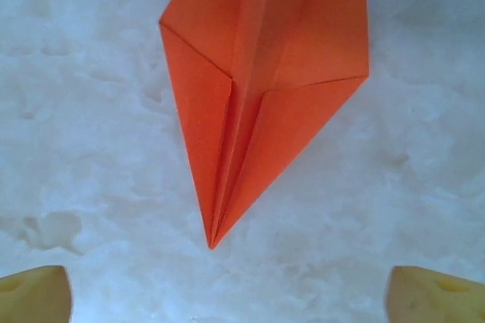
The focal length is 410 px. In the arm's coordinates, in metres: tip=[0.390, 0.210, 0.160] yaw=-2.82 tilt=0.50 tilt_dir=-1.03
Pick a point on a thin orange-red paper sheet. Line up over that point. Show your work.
Thin orange-red paper sheet: pixel (264, 28)
Spot straight below the gripper: (257, 203)
Gap right in the picture ≈ 0.006 m
Gap up in the picture ≈ 0.094 m
Picture right, in the arm's axes = (cos(yaw), sin(yaw)) = (cos(-2.82), sin(-2.82)) = (-0.949, -0.316)
Picture up, in the arm's axes = (-sin(yaw), cos(yaw)) = (0.316, -0.949)
Move = gap right × picture right + gap up × picture up = 0.006 × (-0.949, -0.316) + 0.094 × (0.316, -0.949) = (0.024, -0.091) m
Target = tip + move = (0.390, 0.210) + (0.024, -0.091) = (0.414, 0.119) m
Length of the move = √(0.024² + (-0.091)²) = 0.094 m
Lined up before the move (within 0.02 m)? 0.094 ≥ 0.02, so no
